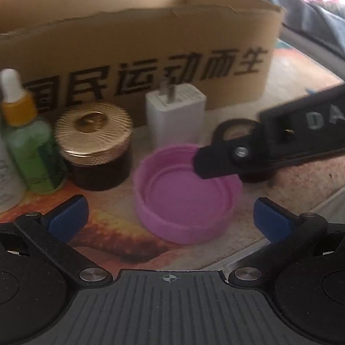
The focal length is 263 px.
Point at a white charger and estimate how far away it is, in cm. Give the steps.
Location: (175, 117)
Edge pixels: (146, 114), (205, 106)
Span in pixels = sqrt((205 - 146)**2 + (114 - 106)**2) = 60 px
True span ~ 4.7 cm
Depth = focal length * true span / span in pixels = 263 * 4.7 / 60 = 20.6 cm
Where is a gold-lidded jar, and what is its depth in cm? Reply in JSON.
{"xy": [97, 138], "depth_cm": 16.6}
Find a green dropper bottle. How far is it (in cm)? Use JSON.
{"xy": [31, 145], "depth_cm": 14.9}
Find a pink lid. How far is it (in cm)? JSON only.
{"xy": [187, 190], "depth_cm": 18.2}
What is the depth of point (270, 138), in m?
0.091
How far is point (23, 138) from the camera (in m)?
0.146
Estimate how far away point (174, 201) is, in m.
0.175
